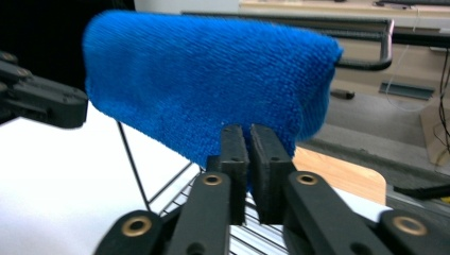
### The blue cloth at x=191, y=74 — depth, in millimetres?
The camera sees the blue cloth at x=191, y=74 at a depth of 130 millimetres.

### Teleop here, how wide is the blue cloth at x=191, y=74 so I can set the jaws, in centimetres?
From the image, the width of the blue cloth at x=191, y=74 is estimated at 8.2 centimetres.

